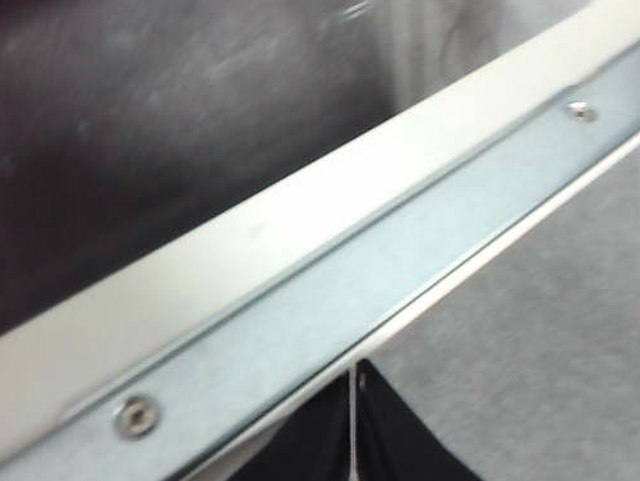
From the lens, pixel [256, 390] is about 11 cm away.
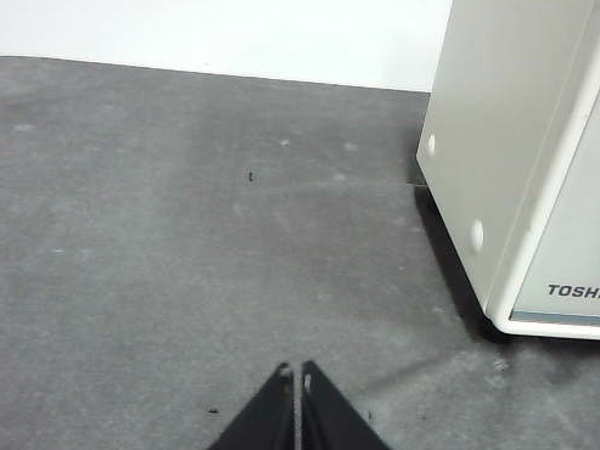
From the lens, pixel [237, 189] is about 43 cm away.
